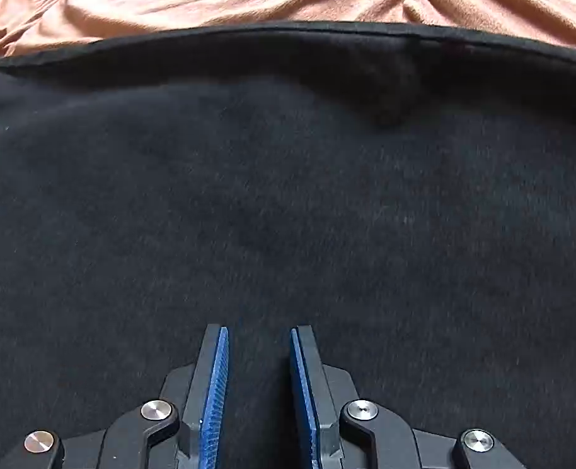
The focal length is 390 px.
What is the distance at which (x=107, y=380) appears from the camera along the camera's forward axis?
0.118m

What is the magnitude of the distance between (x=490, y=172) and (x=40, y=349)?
0.180 metres

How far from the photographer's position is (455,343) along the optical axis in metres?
0.119

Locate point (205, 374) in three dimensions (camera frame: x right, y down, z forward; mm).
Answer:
(-20, 35, 94)

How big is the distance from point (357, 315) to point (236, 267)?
44 mm

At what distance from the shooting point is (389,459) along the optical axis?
65 mm

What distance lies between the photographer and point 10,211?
14.7cm

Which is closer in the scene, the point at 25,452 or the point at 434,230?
the point at 25,452

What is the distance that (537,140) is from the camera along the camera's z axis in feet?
0.462

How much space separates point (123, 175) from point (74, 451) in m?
0.114

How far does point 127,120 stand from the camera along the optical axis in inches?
6.34

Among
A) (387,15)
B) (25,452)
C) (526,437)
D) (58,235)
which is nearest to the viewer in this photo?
(25,452)

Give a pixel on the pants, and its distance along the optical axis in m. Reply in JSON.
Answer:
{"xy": [259, 204], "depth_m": 0.142}

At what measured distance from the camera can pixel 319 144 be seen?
147 millimetres

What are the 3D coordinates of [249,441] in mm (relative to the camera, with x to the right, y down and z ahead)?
(-11, 62, 109)

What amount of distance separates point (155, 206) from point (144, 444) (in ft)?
0.325

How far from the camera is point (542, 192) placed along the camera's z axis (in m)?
0.133

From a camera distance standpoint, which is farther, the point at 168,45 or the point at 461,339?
the point at 168,45
